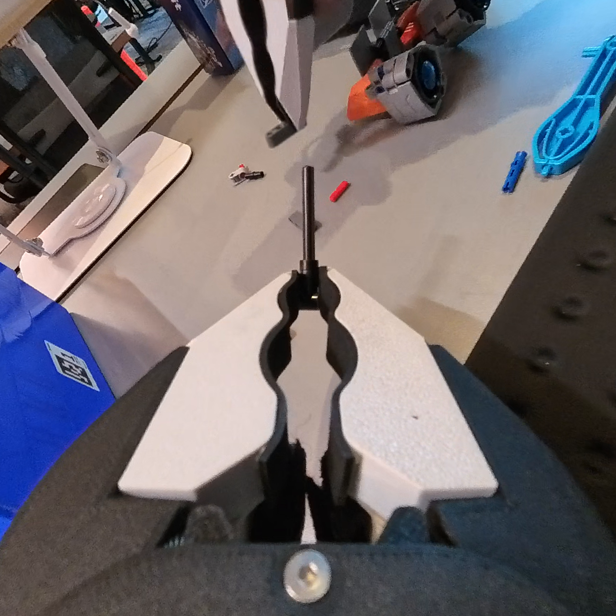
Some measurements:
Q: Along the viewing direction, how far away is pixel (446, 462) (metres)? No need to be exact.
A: 0.07 m.
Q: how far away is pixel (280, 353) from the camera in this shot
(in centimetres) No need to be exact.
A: 10 cm.
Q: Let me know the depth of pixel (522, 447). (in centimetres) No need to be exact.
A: 7 cm.
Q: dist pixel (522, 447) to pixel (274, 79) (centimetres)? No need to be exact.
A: 24 cm.
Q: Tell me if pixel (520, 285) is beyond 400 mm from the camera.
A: No.
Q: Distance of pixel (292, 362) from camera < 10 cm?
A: No.
